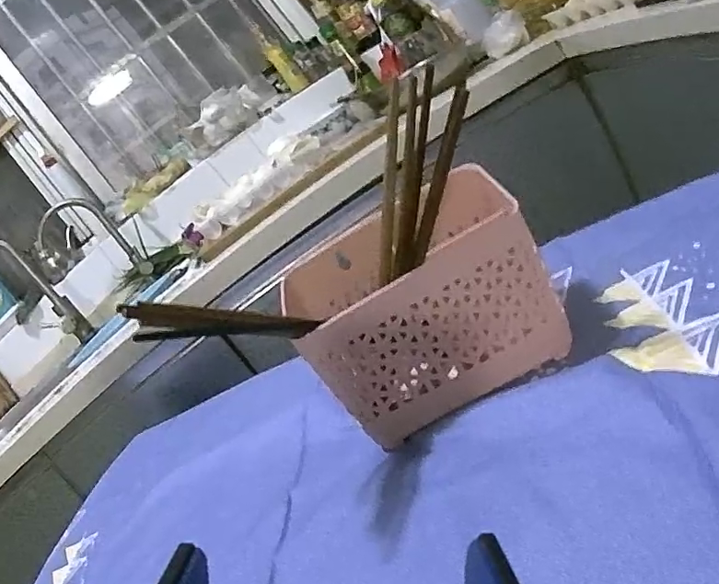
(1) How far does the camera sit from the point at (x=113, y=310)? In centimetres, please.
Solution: 120.8cm
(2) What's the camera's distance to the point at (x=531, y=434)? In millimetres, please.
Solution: 312mm
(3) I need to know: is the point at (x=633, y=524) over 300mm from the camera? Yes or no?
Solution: no
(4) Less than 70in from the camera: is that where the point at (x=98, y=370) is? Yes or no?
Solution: yes
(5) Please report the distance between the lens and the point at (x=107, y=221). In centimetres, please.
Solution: 117.5cm
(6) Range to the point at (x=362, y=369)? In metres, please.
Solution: 0.356m
